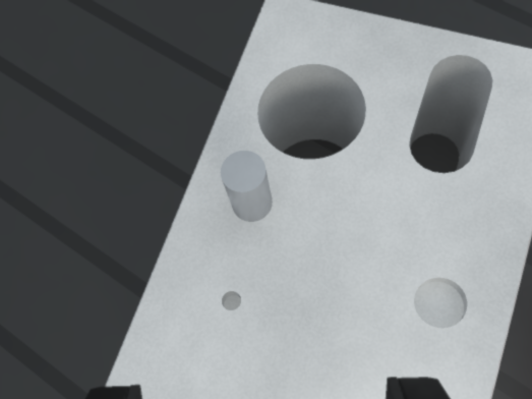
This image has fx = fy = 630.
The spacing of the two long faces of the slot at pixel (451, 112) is 1.9cm.
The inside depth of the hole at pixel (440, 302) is 0.4cm.
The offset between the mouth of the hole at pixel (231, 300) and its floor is 0.5cm.
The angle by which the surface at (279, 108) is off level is 90°.
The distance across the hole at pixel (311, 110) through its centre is 3.3cm.
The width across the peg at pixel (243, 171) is 1.2cm.
